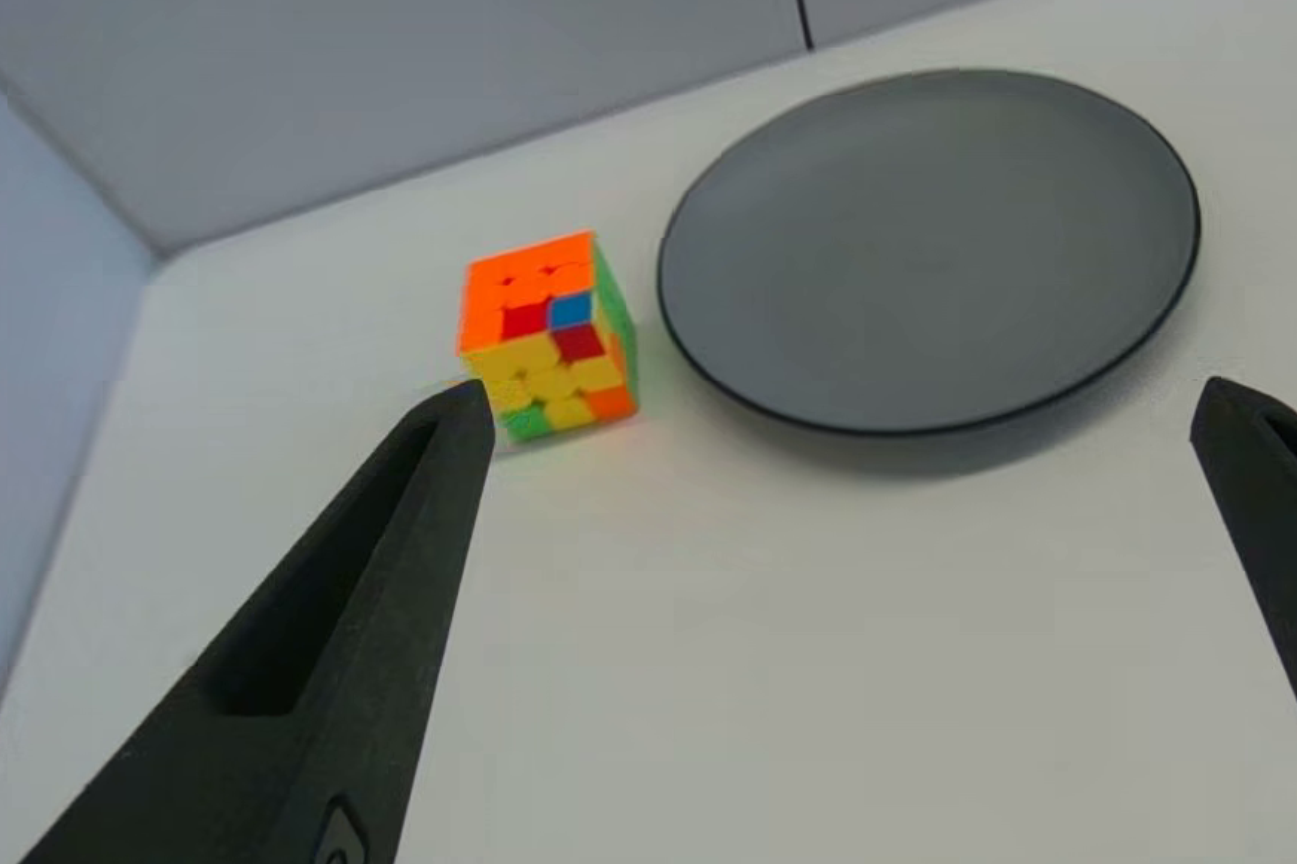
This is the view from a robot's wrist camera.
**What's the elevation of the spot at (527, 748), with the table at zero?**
0.000 m

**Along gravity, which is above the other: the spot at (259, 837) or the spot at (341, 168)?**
The spot at (259, 837)

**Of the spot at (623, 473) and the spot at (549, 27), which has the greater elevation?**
The spot at (549, 27)

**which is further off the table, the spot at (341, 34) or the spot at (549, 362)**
The spot at (341, 34)

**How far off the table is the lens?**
0.288 m

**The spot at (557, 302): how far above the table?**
0.055 m

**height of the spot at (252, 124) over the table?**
0.056 m

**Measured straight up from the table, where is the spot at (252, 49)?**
0.092 m

